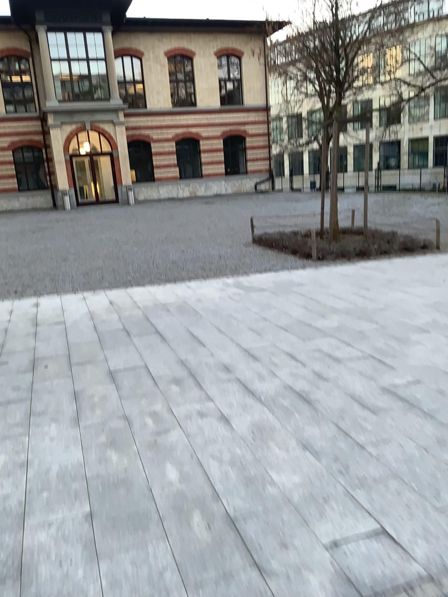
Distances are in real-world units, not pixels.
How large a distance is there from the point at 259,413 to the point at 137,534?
1.28 metres

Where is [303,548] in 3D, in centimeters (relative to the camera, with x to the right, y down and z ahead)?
(33, 107, 206)

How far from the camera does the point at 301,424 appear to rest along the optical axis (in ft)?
10.1

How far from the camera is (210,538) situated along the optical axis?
2.13 meters

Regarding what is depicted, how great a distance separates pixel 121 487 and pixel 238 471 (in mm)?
606

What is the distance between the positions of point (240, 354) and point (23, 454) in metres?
2.02

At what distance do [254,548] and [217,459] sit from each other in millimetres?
693

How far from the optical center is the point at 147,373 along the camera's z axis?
13.1 feet

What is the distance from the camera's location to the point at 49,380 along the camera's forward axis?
3939 millimetres

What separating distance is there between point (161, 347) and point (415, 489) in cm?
269

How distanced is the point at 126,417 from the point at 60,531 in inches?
42.5

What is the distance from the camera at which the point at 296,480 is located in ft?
8.24

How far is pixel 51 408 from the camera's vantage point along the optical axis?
3.45 meters

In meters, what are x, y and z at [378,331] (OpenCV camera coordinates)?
(1.50, 0.38, 4.77)

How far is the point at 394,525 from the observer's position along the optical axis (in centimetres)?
218

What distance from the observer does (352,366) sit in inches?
157

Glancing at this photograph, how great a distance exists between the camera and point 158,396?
356 centimetres

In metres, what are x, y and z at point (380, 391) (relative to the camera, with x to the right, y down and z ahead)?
(1.12, 0.71, 3.51)
